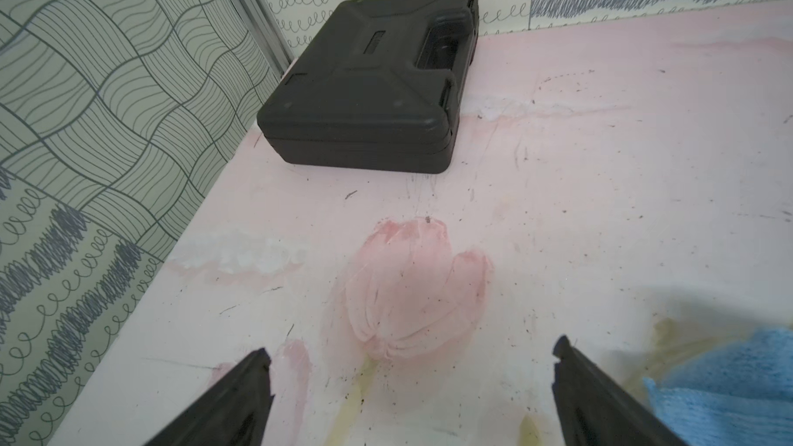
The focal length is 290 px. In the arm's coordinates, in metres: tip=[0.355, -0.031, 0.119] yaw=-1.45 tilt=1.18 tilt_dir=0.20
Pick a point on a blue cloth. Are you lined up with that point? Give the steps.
Blue cloth: at (749, 398)
Going straight down, the gripper lands at: (447, 412)
Offset right in the picture: about 0.132 m
Offset up in the picture: about -0.002 m
Picture right, in the arm's axes = (cos(yaw), sin(yaw)) = (cos(-1.45), sin(-1.45)) = (0.121, -0.993)
Picture up, in the arm's axes = (-sin(yaw), cos(yaw)) = (0.993, 0.121)
Move = offset right * picture right + offset up * picture up = 0.132 * (0.121, -0.993) + (-0.002) * (0.993, 0.121) = (0.014, -0.131) m
Goal = tip + move = (0.355, -0.031) + (0.014, -0.131) = (0.369, -0.162) m
Distance to move = sqrt(0.014^2 + (-0.131)^2) = 0.132 m
Lined up (within 0.02 m)? 0.132 >= 0.02, so no
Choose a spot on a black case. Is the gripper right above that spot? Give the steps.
Black case: at (362, 82)
Going straight down, the gripper lands at: (447, 412)
Offset right in the picture: about -0.054 m
Offset up in the picture: about 0.230 m
Picture right, in the arm's axes = (cos(yaw), sin(yaw)) = (cos(-1.45), sin(-1.45)) = (0.121, -0.993)
Picture up, in the arm's axes = (-sin(yaw), cos(yaw)) = (0.993, 0.121)
Move = offset right * picture right + offset up * picture up = -0.054 * (0.121, -0.993) + 0.230 * (0.993, 0.121) = (0.222, 0.081) m
Goal = tip + move = (0.355, -0.031) + (0.222, 0.081) = (0.577, 0.050) m
Distance to move = sqrt(0.222^2 + 0.081^2) = 0.236 m
Lined up (within 0.02 m)? 0.236 >= 0.02, so no
